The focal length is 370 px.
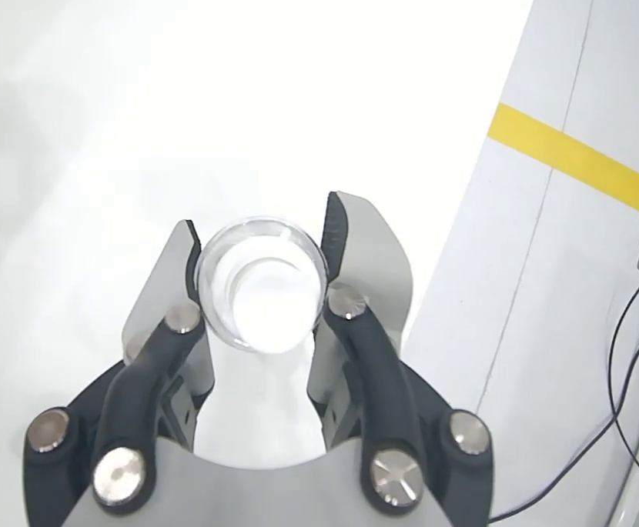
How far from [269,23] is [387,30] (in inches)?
3.04

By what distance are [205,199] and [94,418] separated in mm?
150

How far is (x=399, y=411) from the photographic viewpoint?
0.237ft

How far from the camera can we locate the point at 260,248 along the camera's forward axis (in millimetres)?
94

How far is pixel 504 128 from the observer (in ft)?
2.933

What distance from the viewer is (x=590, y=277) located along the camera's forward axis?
0.954m

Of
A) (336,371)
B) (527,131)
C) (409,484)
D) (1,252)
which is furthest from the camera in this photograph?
(527,131)

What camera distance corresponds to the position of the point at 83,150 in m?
0.193

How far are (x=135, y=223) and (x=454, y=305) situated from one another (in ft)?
2.613

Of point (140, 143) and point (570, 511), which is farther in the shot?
point (570, 511)

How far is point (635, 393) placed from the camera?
99.1 centimetres

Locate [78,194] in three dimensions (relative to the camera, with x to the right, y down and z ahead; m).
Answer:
(-0.138, -0.036, 0.194)

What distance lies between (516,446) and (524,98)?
806mm

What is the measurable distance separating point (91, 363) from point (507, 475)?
3.253ft

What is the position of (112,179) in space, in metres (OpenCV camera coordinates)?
(-0.120, -0.044, 0.198)

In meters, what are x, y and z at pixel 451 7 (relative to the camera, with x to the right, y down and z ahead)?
(0.090, -0.168, 0.233)

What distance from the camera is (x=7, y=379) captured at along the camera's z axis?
193mm

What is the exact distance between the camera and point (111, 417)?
0.221 feet

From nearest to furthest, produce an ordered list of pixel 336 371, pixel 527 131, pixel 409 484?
pixel 409 484, pixel 336 371, pixel 527 131

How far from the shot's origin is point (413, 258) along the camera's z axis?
0.236m

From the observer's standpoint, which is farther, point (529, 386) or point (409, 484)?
point (529, 386)

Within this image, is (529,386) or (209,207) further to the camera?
(529,386)

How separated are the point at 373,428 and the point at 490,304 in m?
0.911
